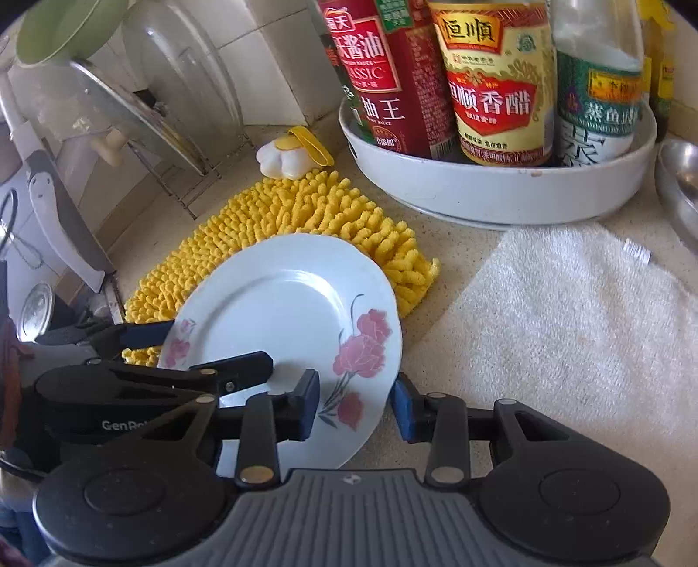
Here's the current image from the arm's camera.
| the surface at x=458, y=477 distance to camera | 5.6 cm |
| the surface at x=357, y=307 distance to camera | 15.2 cm |
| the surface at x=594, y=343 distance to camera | 13.2 cm |
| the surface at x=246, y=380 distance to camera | 14.6 cm |
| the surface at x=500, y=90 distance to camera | 11.9 cm |
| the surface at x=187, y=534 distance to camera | 3.7 cm |
